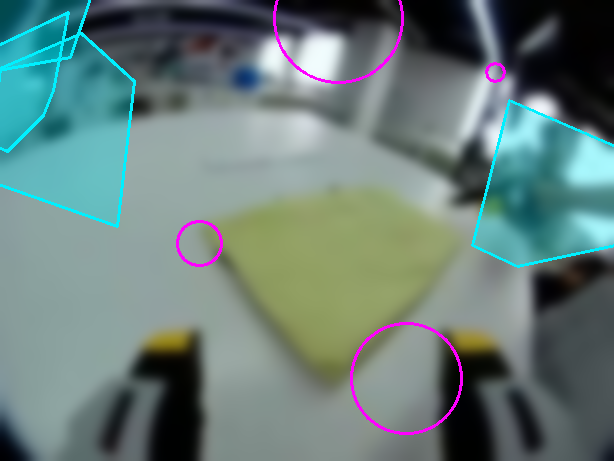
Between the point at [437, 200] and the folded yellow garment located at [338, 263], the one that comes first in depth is the folded yellow garment located at [338, 263].
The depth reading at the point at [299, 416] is 12.4 cm.
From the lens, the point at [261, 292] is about 20.2 cm away.
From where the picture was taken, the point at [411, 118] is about 431.9 cm away.
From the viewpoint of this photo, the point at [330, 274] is 24.0 cm away.
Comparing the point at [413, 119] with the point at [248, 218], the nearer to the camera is the point at [248, 218].
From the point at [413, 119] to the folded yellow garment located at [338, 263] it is 520.7 cm.
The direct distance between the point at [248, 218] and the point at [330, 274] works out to 12.1 cm.
